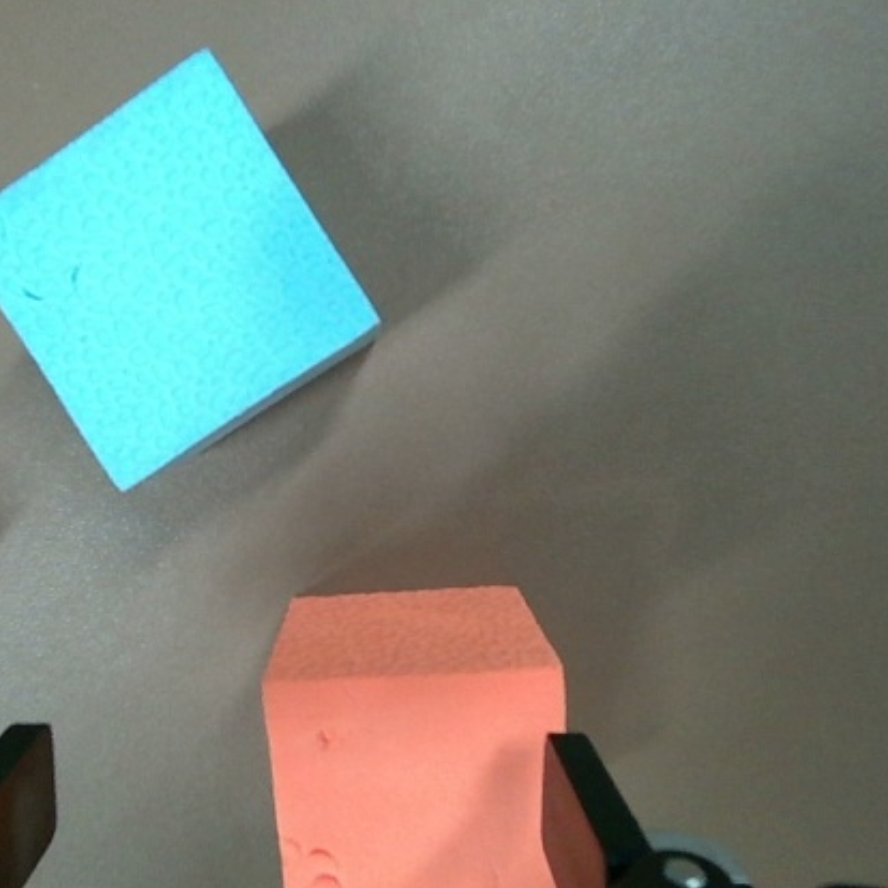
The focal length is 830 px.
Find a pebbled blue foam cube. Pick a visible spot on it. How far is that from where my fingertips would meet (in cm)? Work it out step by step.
Where the fingertips would meet: at (299, 773), depth ≈ 16.4 cm
Pebbled blue foam cube: at (161, 267), depth ≈ 15.3 cm
Ahead = object depth - fingertip depth = 15.3 - 16.4 = -1.1 cm
Right of the fingertips ≈ -2.5 cm
Down from the fingertips ≈ -9.8 cm
Distance = √(ahead² + right² + down²) = √((-1.1)² + (-2.5)² + (-9.8)²) = 10.2 cm
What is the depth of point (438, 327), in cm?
21.2
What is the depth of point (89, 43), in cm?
20.9
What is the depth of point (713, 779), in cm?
22.2
